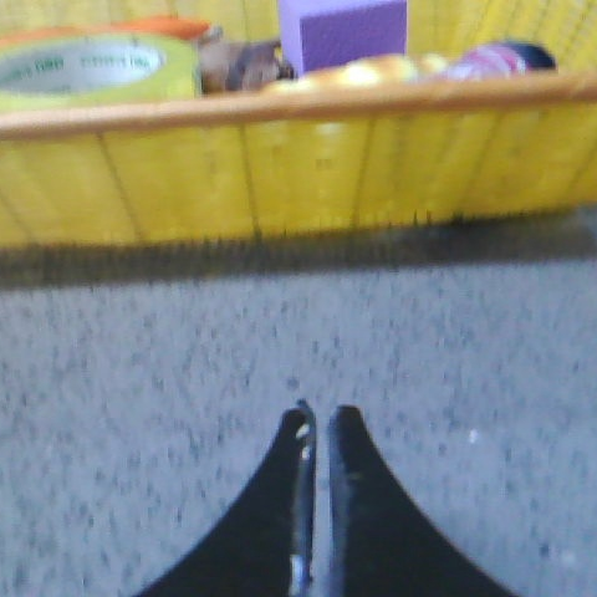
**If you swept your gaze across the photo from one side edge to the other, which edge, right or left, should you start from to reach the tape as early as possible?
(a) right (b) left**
b

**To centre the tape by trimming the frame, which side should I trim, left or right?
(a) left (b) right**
b

